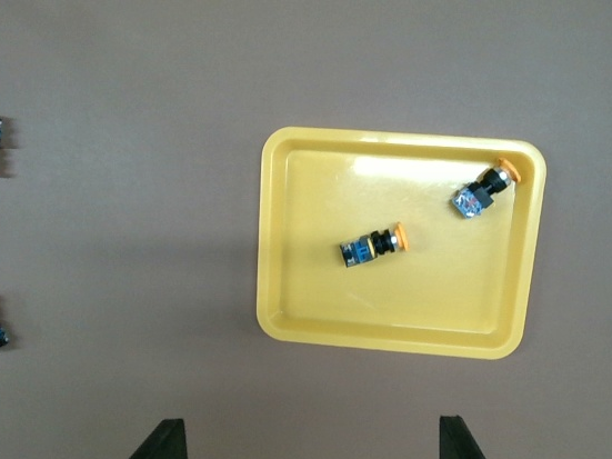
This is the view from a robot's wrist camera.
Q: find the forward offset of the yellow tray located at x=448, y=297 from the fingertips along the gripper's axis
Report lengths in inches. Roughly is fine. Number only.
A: 15
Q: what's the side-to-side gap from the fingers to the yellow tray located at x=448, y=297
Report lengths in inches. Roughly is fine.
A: right by 6
